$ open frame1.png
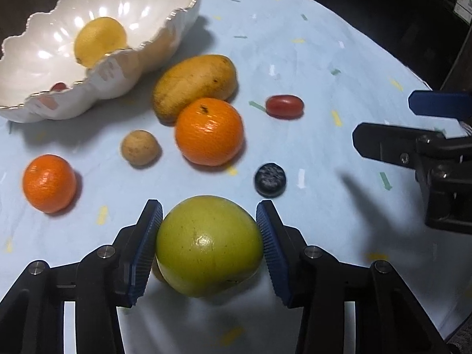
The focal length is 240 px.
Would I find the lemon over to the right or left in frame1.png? left
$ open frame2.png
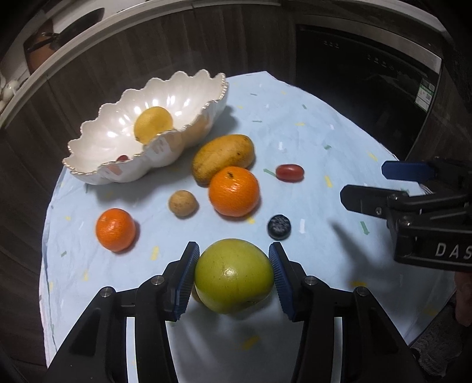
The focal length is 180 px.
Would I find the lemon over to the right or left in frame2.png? left
